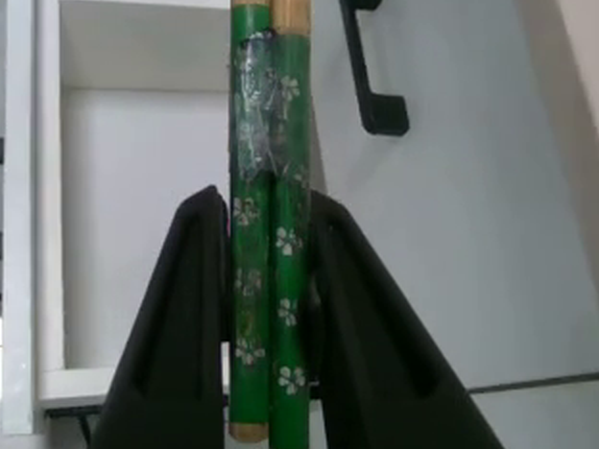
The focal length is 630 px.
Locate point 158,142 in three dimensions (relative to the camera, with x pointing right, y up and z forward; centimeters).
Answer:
(-14.5, 8.2, 61.2)

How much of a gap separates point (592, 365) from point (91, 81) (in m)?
0.516

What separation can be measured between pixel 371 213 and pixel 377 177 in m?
0.023

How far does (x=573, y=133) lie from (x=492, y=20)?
8.5 centimetres

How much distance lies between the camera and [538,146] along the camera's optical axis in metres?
0.252

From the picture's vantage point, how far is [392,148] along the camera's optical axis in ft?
1.192

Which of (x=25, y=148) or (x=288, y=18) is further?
(x=25, y=148)

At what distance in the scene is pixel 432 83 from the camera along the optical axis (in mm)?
327

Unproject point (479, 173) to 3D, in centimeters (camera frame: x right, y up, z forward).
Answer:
(7.8, 2.2, 29.0)

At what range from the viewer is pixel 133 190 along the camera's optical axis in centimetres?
58.9

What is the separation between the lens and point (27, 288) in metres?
0.370

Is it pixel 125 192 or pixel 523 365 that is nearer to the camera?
pixel 523 365

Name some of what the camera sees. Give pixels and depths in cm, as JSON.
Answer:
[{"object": "drawer", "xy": [137, 208], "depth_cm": 58.5}, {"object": "chopsticks", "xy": [262, 169], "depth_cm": 11.0}]

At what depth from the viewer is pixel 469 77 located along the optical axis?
29.7 centimetres

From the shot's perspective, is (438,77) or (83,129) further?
(83,129)

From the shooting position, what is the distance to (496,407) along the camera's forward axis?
0.279 m

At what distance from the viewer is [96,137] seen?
0.594 metres
